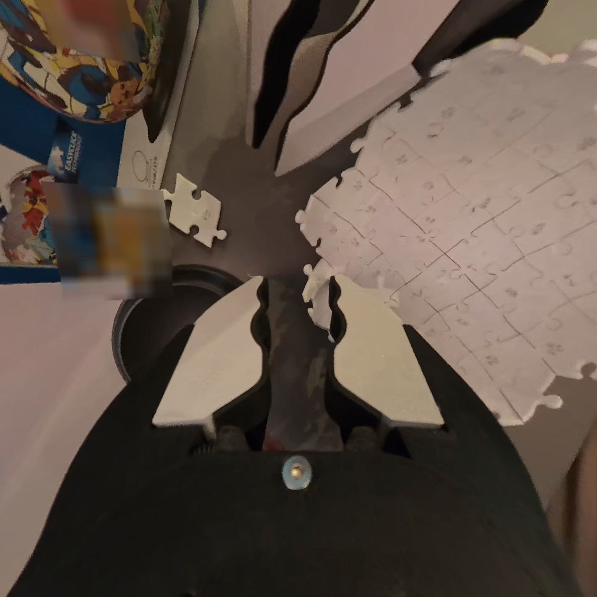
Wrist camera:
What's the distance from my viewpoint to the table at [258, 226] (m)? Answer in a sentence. Measured from the camera, the table at [258, 226] is 0.150 m away.
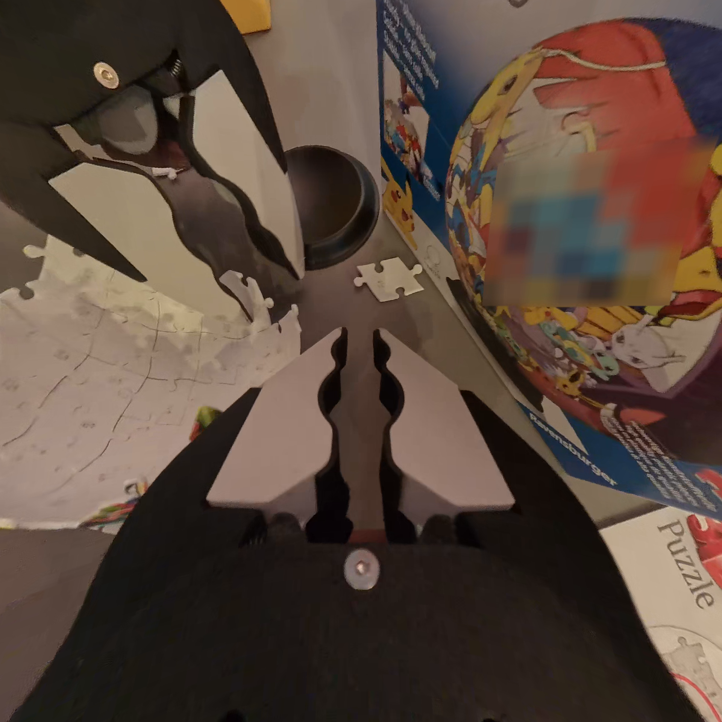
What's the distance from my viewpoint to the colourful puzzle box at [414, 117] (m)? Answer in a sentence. Measured from the camera, the colourful puzzle box at [414, 117] is 0.116 m away.
